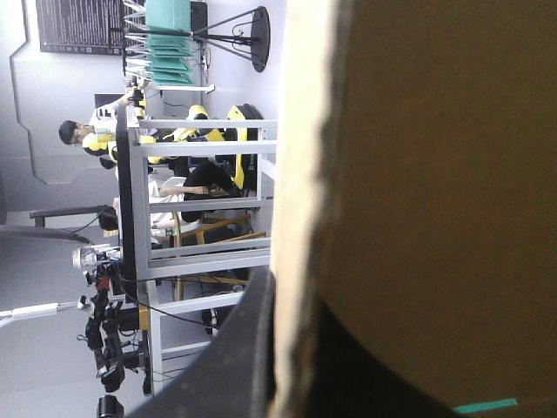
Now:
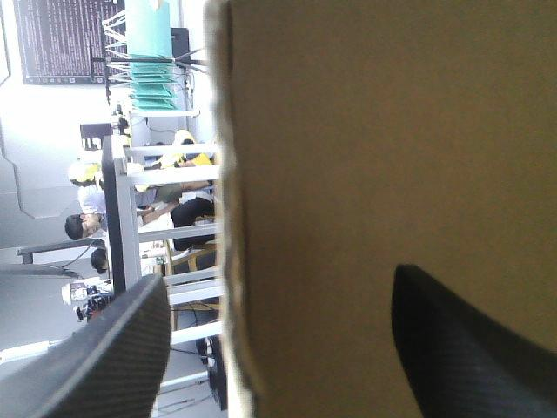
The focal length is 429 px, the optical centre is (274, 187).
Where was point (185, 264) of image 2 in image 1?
[193, 237]
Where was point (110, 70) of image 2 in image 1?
[128, 42]
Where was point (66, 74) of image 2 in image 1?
[83, 43]
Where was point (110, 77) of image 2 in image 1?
[126, 48]
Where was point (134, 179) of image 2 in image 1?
[147, 150]
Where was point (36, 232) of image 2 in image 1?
[49, 198]
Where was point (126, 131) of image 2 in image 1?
[141, 102]
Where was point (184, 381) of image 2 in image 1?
[189, 349]
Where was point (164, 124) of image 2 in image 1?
[178, 98]
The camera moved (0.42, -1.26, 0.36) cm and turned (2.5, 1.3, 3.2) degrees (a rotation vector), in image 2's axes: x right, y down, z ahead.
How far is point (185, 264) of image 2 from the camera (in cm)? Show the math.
In image 1: (193, 237)
Lens distortion: small
Without the rotation = (193, 237) rotated by (-2.5, -1.3, -3.2) degrees = (186, 261)
Parallax in y = 261 - 264 = -3 px, too small to triangulate
Estimated depth: about 351.4 cm
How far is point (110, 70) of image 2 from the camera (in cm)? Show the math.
In image 1: (128, 42)
Lens distortion: small
Without the rotation = (128, 42) rotated by (-2.5, -1.3, -3.2) degrees = (112, 70)
Parallax in x = 112 - 110 = 2 px, too small to triangulate
Estimated depth: about 356.1 cm
